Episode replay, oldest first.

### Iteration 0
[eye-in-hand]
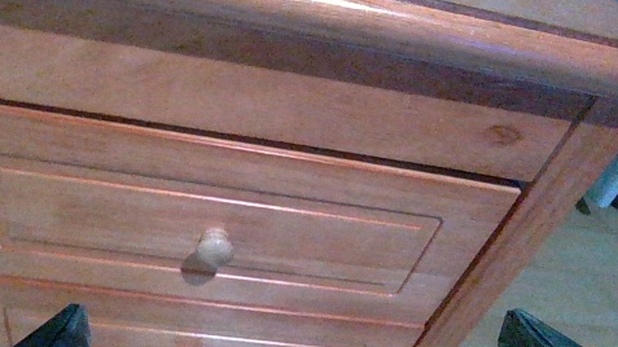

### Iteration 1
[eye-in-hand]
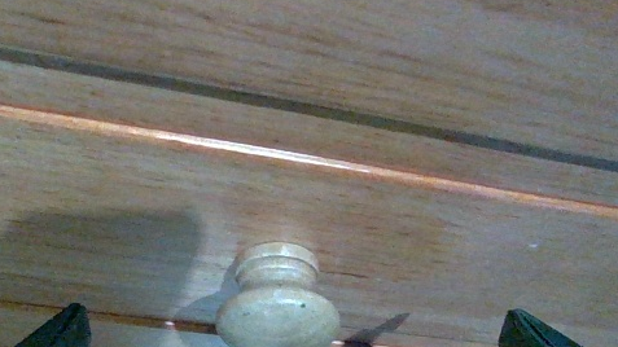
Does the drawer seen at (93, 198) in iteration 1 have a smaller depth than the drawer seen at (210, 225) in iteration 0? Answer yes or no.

Yes.

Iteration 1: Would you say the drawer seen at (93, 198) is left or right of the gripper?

Left.

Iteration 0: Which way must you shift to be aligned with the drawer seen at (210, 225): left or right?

Left.

